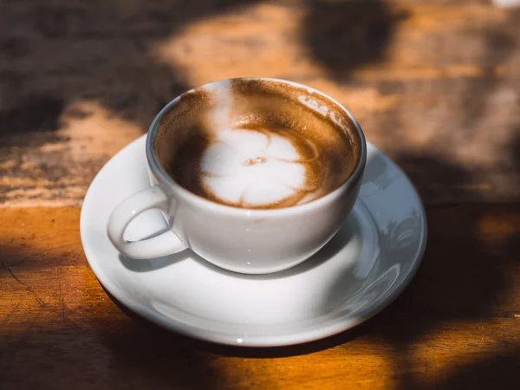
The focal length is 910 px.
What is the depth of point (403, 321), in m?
0.397
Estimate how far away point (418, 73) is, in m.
0.578
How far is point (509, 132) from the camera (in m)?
0.529
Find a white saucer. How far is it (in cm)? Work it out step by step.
Location: (263, 297)
Edge pixels: (91, 266), (419, 263)
Size in pixels = √((419 − 91)² + (266 − 263)²) = 328 px
Physical size ≈ 14.4 cm
Depth = focal length × physical size ÷ size in pixels = 910 × 14.4 ÷ 328 = 40.0 cm
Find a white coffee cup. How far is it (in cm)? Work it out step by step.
Location: (236, 223)
Edge pixels: (107, 226), (352, 207)
Size in pixels = √((352 − 107)² + (226 − 207)²) = 246 px
Physical size ≈ 10.2 cm
Depth = focal length × physical size ÷ size in pixels = 910 × 10.2 ÷ 246 = 37.7 cm
